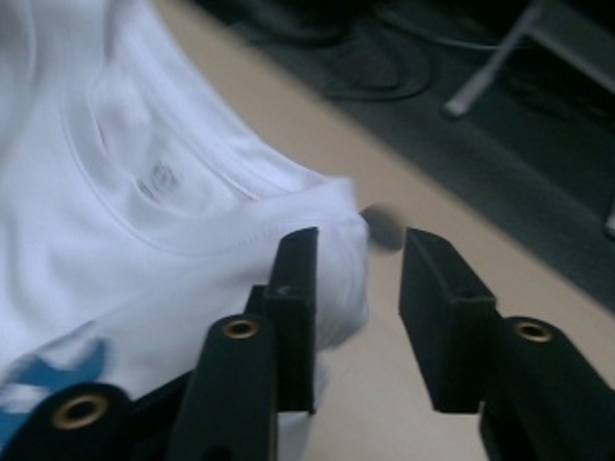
collar pixel:
154,177
range to the surface at 75,340:
25.2 cm
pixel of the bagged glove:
no bagged glove in view
shirt position in the image:
106,214
